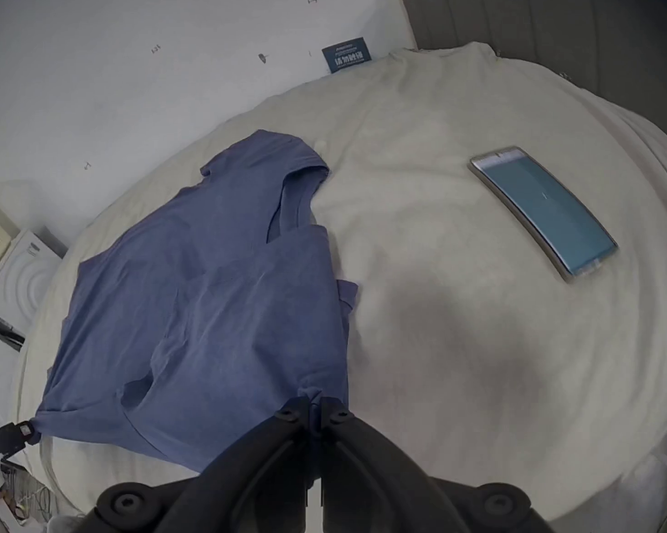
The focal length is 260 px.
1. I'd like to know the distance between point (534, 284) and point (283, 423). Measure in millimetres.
188 mm
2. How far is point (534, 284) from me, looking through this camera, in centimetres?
15.5 cm
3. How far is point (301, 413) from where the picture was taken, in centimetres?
8.7 cm
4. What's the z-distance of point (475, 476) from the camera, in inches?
3.9 in
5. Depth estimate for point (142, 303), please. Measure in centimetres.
27.4 cm
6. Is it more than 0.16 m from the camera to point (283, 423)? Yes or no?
no
